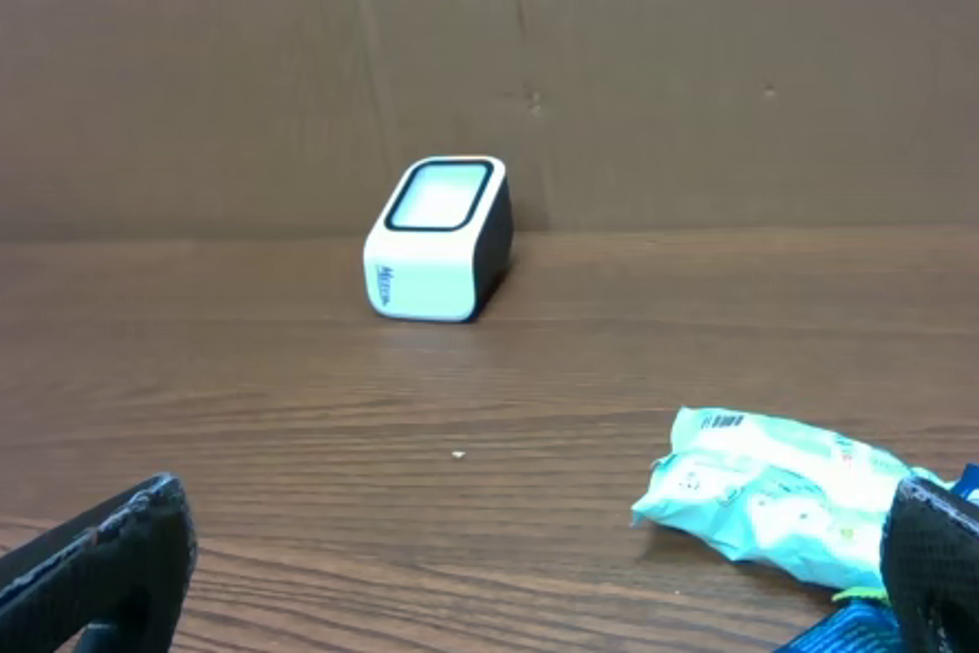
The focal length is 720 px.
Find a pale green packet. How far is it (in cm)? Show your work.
Position in the image: (768, 486)
Opposite edges: (762, 561), (811, 426)
Size in pixels = √((811 − 762)² + (561 − 426)²) = 144 px
Actual size ≈ 6.5 cm
Distance = focal length × actual size ÷ size in pixels = 720 × 6.5 ÷ 144 = 32.5 cm
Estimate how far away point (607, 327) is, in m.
0.506
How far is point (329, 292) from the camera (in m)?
0.611
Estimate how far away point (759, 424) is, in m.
0.336
